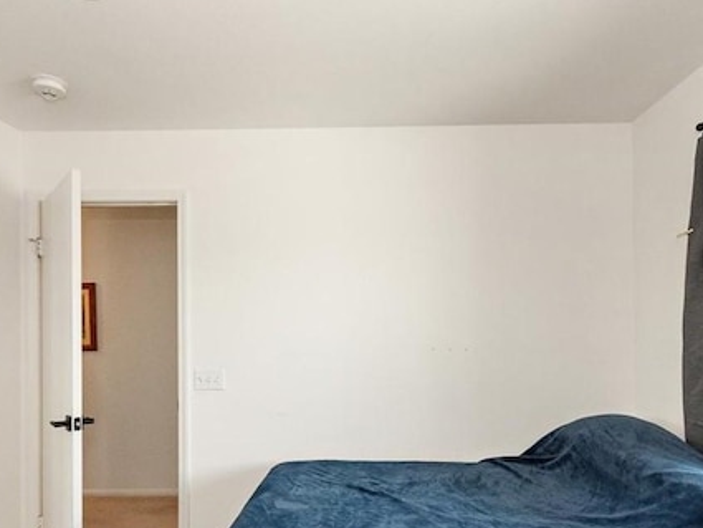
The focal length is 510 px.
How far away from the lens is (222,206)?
3.01 m

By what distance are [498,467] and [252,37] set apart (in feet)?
7.18

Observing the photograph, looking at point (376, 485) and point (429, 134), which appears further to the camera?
point (429, 134)

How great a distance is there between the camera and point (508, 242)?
9.47 ft

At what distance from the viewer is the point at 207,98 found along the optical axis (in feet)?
8.69

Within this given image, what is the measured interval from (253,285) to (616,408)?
2147mm

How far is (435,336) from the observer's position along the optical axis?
2872 mm

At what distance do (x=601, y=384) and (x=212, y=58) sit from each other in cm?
256

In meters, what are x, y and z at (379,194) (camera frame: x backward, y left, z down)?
(-2.96, -0.17, -0.39)

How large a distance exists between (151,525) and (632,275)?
3.53 m

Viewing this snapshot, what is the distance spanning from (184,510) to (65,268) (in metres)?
1.45

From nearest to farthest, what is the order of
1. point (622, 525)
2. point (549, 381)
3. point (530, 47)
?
point (622, 525), point (530, 47), point (549, 381)

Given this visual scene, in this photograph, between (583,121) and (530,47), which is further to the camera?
(583,121)

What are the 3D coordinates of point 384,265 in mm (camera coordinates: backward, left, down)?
(-2921, -193, 15)

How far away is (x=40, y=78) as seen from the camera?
2.41 metres

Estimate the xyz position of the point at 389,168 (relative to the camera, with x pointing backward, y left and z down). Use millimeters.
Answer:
(-2971, -223, -542)

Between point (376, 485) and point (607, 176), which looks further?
point (607, 176)

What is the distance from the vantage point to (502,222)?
114 inches

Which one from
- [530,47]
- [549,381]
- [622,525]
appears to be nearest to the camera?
[622,525]

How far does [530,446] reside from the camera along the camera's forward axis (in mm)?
2767

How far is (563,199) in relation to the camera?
2891 millimetres

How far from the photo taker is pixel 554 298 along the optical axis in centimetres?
284

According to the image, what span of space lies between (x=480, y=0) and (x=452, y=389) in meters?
1.92
